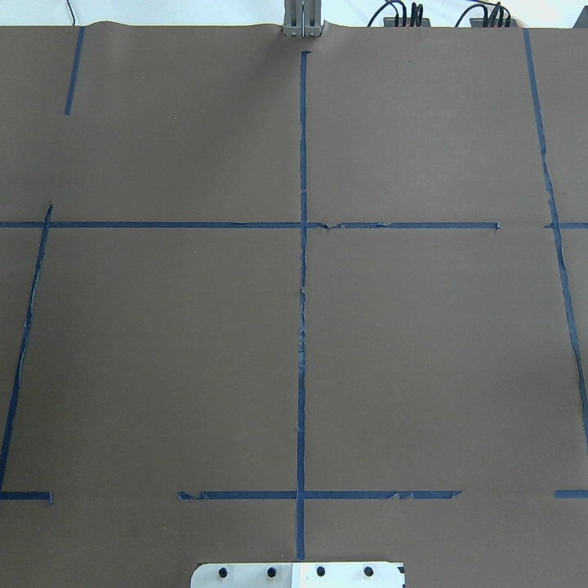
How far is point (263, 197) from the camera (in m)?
0.91
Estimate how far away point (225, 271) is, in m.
0.86
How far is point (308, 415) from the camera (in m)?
0.79
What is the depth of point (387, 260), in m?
0.88
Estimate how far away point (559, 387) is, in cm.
81.3
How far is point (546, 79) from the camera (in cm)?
100.2
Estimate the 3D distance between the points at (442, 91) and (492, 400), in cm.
53.4
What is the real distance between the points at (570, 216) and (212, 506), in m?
0.69
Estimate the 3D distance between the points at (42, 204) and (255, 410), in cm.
47.3
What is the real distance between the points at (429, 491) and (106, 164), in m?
0.71
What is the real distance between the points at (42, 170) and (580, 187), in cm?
87.5
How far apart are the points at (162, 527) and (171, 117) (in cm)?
65.0
